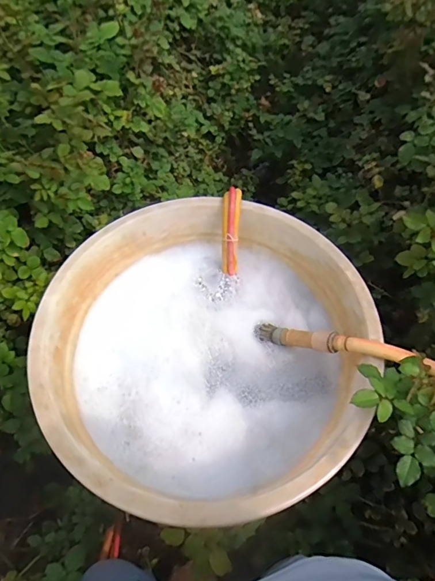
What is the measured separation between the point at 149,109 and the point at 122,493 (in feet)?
4.17

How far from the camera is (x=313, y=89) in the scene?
2079 mm

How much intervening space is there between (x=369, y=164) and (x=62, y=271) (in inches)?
43.33

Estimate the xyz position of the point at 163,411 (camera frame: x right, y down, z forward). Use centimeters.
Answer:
(-12.4, 27.8, 92.5)

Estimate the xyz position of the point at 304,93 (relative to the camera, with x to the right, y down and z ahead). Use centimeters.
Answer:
(44.5, -101.0, 206.0)

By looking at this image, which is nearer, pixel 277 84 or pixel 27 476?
pixel 27 476

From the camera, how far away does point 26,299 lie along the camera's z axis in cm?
97.6

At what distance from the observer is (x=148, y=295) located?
109.9 cm

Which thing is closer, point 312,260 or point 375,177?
point 312,260

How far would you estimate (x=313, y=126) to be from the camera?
204.6 centimetres

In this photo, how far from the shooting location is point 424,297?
0.95 metres

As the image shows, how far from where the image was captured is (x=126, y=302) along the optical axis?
1079 mm

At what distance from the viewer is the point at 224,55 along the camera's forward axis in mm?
2327

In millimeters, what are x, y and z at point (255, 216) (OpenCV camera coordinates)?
(107, -206, 1117)

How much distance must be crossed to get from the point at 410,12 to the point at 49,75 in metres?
1.23

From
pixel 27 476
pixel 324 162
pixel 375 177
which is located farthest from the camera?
pixel 324 162

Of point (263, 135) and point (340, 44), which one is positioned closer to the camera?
point (263, 135)

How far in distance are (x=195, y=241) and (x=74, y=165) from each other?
38.7 cm

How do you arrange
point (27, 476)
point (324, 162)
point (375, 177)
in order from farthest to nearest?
point (324, 162) → point (375, 177) → point (27, 476)

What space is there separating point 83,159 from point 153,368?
0.58 metres

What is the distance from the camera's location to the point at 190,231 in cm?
117.7

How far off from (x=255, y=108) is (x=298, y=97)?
0.24m

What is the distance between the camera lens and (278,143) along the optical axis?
1.89 metres
